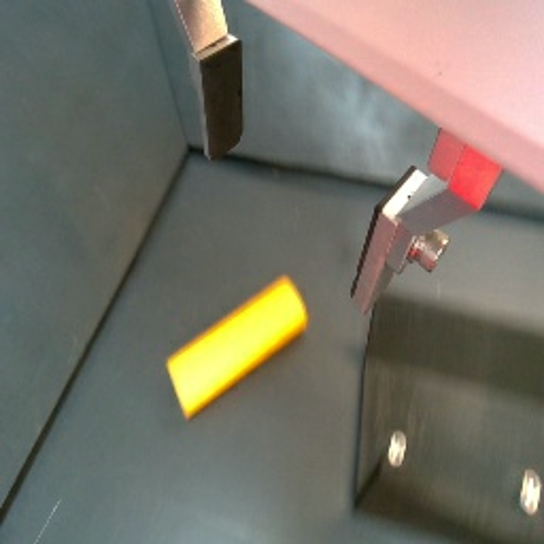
Q1. Is the point at <275, 368> more than 50 centimetres from where the picture was taken?
A1. No

Q2. Which of the two, the point at <328, 160> or the point at <277, 315>, is further from the camera?
A2. The point at <328, 160>

Q3. farther from camera: the point at <273, 54> or the point at <39, 457>?
A3. The point at <273, 54>

Q4. Camera-to-point at <404, 334> range?
A4. Approximately 23.2 centimetres

